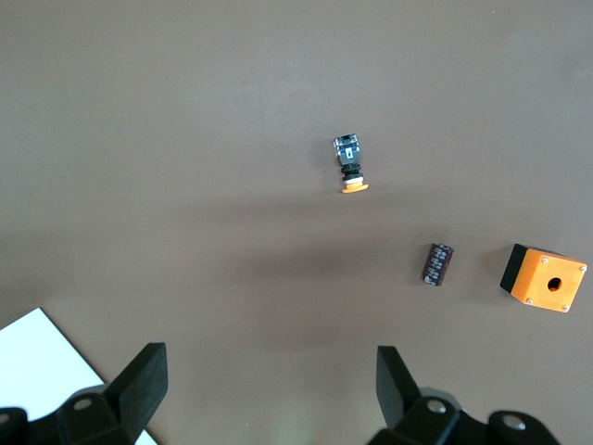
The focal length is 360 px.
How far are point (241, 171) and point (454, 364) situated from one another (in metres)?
0.485

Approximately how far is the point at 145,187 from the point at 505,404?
71.6 cm

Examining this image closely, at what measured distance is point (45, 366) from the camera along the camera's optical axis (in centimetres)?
54.0

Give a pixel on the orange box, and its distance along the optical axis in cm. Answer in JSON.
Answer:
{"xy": [545, 277], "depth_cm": 51.4}

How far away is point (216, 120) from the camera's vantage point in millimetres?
520

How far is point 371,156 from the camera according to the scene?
1.749ft

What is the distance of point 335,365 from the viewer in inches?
24.15

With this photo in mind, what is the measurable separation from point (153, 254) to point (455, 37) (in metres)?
0.549

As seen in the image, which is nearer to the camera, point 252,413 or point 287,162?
point 287,162

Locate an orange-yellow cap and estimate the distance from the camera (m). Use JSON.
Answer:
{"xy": [355, 187], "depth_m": 0.509}

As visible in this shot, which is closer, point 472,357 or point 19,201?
point 19,201

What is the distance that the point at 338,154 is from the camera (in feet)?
1.652

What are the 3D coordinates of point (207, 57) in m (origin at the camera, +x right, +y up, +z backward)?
(-0.129, 0.233, -0.500)

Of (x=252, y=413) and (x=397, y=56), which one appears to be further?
(x=252, y=413)

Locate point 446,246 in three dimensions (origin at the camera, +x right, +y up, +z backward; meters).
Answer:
(0.229, -0.035, -0.556)

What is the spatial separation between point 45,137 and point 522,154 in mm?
709

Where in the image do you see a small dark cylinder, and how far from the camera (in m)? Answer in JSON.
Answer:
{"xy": [438, 264], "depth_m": 0.545}

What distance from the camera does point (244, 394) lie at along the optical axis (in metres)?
0.625

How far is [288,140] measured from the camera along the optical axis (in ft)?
1.729

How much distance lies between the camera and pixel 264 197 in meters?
0.546
